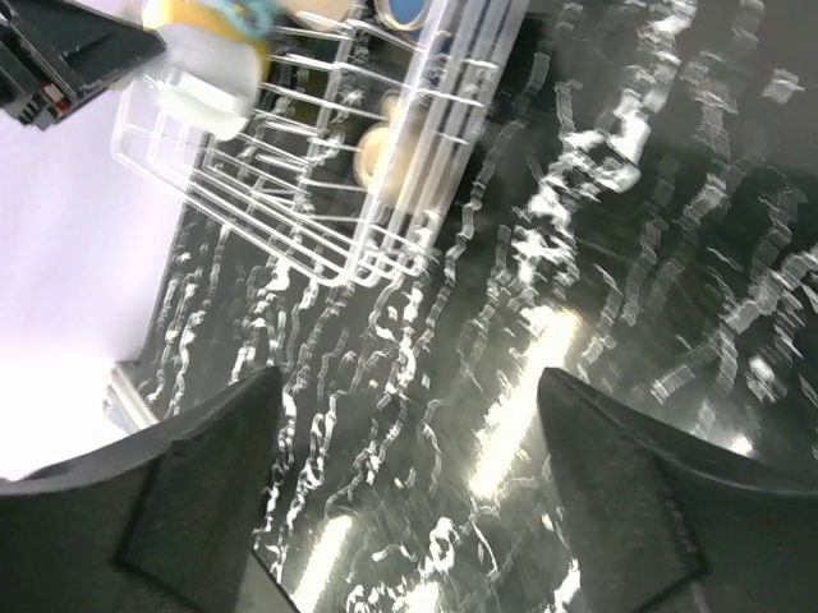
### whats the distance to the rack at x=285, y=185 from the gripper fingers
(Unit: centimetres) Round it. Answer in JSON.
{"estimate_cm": 45}

